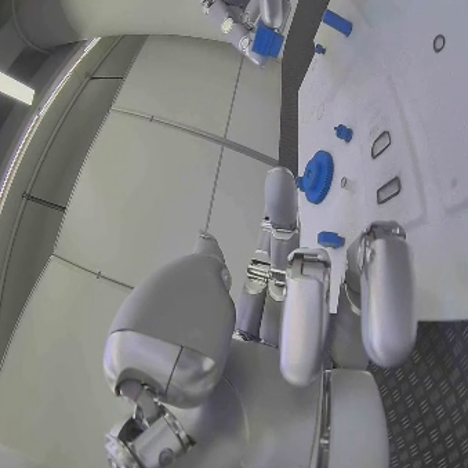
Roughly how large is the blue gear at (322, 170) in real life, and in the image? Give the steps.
Real size ≈ 4.5 cm
Opposite edges: (306, 196), (331, 157)
Size in the image = √((331 - 306)² + (196 - 157)²) = 46 px
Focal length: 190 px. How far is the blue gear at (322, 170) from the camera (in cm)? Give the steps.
Distance from the camera = focal length · real size / size in the image = 190 · 4.5 / 46 = 18.6 cm
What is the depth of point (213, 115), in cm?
123.3
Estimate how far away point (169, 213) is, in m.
1.125
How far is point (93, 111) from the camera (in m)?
1.667
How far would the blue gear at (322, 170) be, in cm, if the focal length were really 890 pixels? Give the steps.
Distance from the camera = focal length · real size / size in the image = 890 · 4.5 / 46 = 87.1 cm
